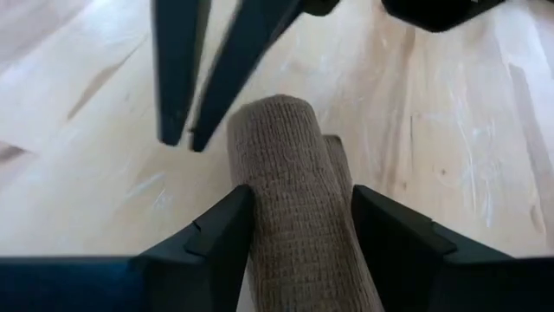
Is the surface at (380, 86) more in the foreground than the bandage seen at (294, 199)? Reply YES or NO.
NO
Not the pixel distance, the real one: how far is the surface at (350, 261) from the bandage seen at (294, 199)? In m, please.
0.028
What's the depth of the surface at (335, 36) in this frame? In m, please.
0.216
depth from camera for the surface at (476, 59)
In m, please.
0.242
The surface at (174, 16) and the surface at (113, 170): how much farther off is the second one? In m, please.
0.061
What's the camera depth reading for the surface at (414, 171)? In m, please.
0.165
Quick sanity check: the surface at (350, 261) more than 0.24 m out from the camera? Reply YES or NO.
NO
